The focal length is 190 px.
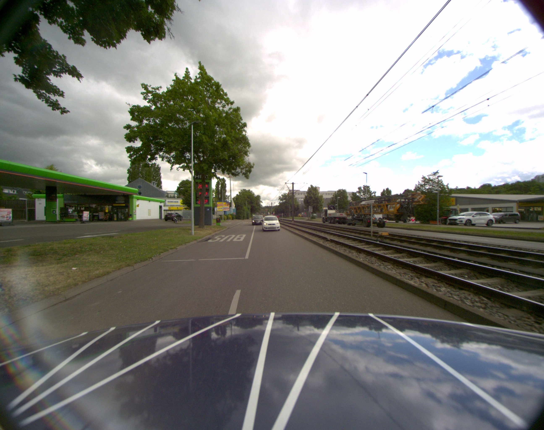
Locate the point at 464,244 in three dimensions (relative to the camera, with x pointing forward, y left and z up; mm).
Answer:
(9102, -9130, -1301)

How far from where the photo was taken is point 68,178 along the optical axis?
2059 cm

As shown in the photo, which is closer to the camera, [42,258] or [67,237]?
[42,258]

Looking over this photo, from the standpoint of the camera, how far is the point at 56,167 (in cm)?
3787

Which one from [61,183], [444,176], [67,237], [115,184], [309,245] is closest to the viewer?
[309,245]

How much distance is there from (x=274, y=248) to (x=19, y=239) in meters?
13.0

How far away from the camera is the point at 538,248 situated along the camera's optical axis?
9.20 meters

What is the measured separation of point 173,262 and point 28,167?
2143 centimetres

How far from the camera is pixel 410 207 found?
61.7ft

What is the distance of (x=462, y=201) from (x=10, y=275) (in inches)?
2709

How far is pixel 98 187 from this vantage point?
80.5ft

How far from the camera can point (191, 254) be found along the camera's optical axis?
8.58m

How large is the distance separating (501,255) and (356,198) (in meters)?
37.3

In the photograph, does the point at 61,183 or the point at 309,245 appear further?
the point at 61,183

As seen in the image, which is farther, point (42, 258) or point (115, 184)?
point (115, 184)

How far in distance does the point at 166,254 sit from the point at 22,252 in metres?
4.07

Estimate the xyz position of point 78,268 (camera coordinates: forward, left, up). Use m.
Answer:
(5.41, 5.51, -1.45)

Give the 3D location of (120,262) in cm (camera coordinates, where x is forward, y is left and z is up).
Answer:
(625, 501, -149)

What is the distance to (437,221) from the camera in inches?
968

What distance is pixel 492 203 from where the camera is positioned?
41.5 m

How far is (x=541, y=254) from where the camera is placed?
24.6 ft

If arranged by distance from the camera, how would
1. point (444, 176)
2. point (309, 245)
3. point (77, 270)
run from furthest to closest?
point (444, 176) > point (309, 245) > point (77, 270)

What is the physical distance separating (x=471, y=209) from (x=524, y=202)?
8.14 metres
